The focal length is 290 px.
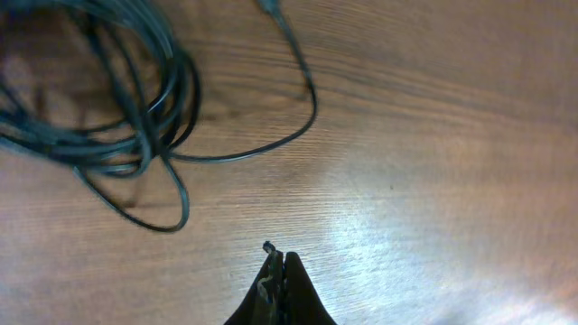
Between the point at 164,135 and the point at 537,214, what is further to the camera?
the point at 537,214

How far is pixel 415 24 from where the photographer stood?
231mm

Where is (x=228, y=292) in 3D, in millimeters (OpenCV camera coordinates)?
(-43, 90, 204)

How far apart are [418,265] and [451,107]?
0.502ft

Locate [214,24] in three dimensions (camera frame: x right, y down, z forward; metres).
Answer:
(-0.044, -0.081, 0.171)

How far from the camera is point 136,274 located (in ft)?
0.581

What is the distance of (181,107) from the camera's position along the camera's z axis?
169 mm

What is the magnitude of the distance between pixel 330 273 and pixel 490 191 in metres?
0.204

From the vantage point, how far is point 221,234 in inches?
7.68

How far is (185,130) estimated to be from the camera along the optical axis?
174 millimetres

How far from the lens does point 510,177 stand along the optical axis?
1.058 feet

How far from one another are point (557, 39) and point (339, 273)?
0.342 m

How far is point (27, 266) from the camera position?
0.154 meters

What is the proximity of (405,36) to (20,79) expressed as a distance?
246mm

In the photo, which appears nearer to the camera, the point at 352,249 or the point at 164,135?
the point at 164,135

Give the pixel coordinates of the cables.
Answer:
(135, 107)

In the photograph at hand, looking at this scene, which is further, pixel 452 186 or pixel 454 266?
pixel 454 266

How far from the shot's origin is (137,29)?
152 mm
